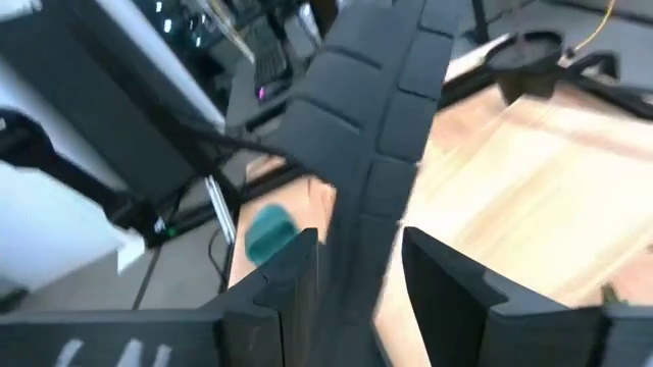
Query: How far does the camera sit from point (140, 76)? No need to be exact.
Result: 63 cm
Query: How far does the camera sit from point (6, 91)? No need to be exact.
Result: 237 cm
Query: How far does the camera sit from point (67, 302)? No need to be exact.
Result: 266 cm
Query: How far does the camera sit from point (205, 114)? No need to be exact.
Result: 362 cm
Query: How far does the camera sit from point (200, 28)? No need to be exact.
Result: 343 cm
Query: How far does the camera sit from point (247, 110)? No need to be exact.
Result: 114 cm
